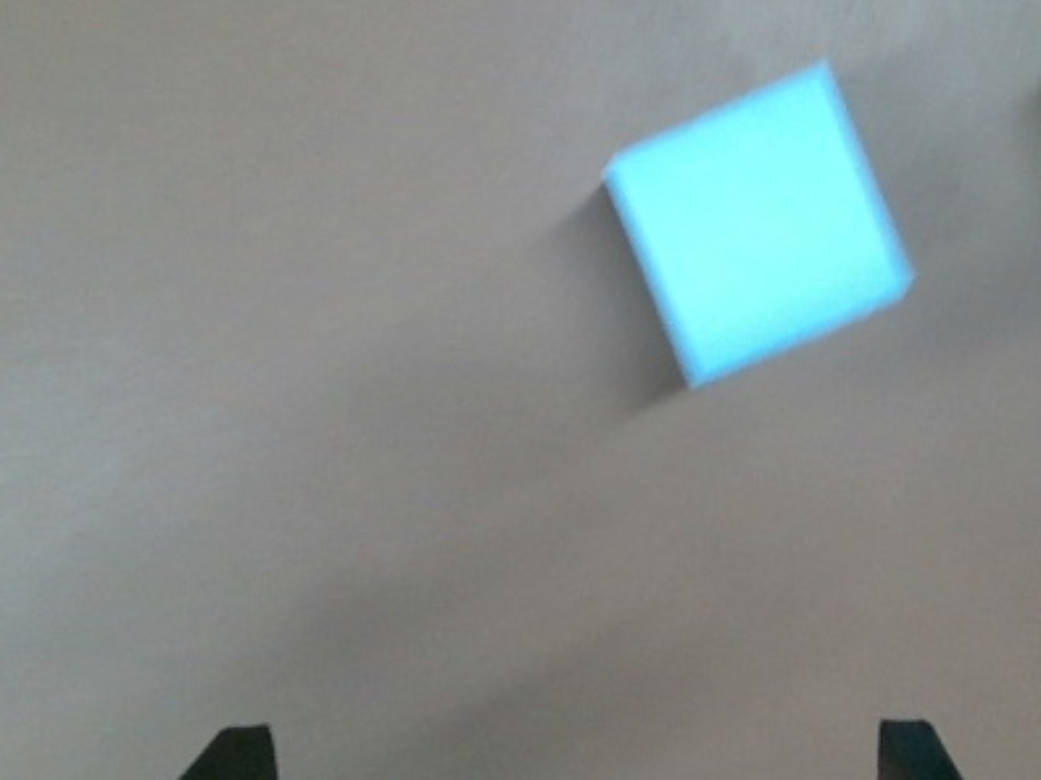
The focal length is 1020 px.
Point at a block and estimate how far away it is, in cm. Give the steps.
Position in the image: (755, 217)
Edge pixels: (644, 272), (873, 178)
Size in pixels = √((873 − 644)² + (272 − 178)²) = 248 px
Real size ≈ 6.1 cm
Distance = focal length × real size / size in pixels = 1020 × 6.1 / 248 = 25.1 cm
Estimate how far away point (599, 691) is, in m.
0.331
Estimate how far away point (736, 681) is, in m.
0.332
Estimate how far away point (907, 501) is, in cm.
32.6
